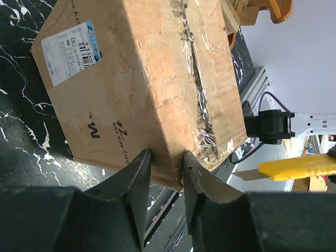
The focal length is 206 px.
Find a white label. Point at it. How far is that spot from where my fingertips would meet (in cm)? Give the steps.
Where the fingertips would meet: pixel (166, 154), depth ≈ 14.9 cm
White label: pixel (71, 50), depth ≈ 16.8 cm
Ahead = object depth − fingertip depth = 16.8 − 14.9 = 1.9 cm
Right of the fingertips ≈ -7.9 cm
Down from the fingertips ≈ -8.4 cm
Total distance = √(ahead² + right² + down²) = √(1.9² + (-7.9)² + (-8.4)²) = 11.7 cm
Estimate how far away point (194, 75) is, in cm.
15.0
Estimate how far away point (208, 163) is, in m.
0.160
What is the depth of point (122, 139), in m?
0.163
